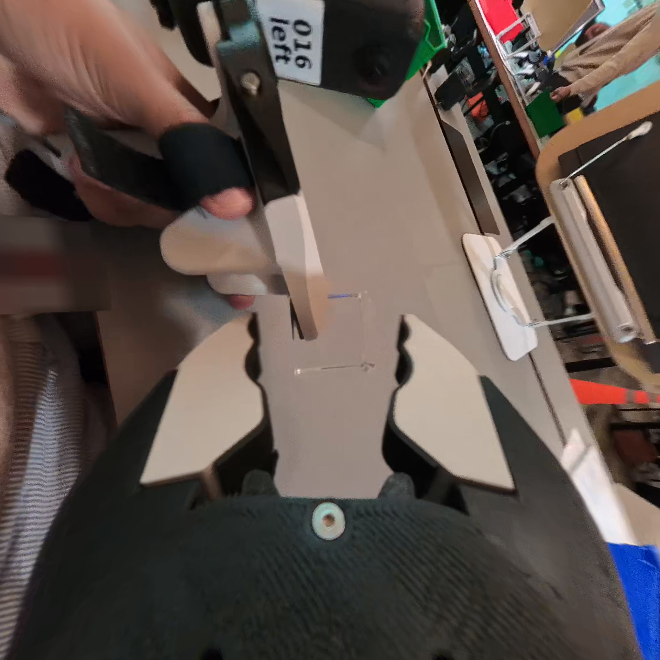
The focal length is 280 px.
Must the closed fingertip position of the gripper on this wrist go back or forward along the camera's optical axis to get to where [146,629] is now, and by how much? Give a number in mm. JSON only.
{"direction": "back", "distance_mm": 107}

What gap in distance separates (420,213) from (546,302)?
12.160ft

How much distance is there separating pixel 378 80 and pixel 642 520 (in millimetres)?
2870

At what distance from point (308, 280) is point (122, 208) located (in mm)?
99

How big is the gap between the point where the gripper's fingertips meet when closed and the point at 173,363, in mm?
95

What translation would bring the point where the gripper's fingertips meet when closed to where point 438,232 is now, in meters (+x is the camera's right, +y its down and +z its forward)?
(0.162, -0.139, 0.268)

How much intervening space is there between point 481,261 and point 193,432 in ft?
1.705

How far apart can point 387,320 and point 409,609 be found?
0.257m

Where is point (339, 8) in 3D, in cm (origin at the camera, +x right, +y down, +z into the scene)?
(0.4, -14.3, 12.3)

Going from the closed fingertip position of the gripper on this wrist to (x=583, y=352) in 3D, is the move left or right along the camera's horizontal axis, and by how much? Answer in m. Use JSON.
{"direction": "right", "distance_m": 3.280}

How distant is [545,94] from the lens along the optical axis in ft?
4.720

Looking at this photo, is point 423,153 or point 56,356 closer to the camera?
point 56,356

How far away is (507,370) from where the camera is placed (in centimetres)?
42.4

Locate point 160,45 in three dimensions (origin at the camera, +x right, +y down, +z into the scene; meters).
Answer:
(-0.130, -0.219, 0.213)

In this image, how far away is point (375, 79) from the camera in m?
0.153

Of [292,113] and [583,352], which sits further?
[583,352]

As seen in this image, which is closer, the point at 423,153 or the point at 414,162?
the point at 414,162

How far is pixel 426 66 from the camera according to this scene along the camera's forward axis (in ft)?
1.900

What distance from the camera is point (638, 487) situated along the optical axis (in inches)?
128.63

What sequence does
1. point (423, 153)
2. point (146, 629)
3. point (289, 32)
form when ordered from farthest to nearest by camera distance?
point (423, 153), point (289, 32), point (146, 629)

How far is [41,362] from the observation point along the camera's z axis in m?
0.148

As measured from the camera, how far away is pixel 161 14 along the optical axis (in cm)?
13.4

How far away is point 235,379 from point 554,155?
48.2 centimetres

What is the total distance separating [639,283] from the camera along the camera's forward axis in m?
0.320

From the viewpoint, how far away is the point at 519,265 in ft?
1.986

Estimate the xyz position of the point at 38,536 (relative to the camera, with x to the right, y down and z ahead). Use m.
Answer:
(-0.149, 0.105, 0.141)

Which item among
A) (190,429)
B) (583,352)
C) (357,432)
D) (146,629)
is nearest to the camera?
(146,629)
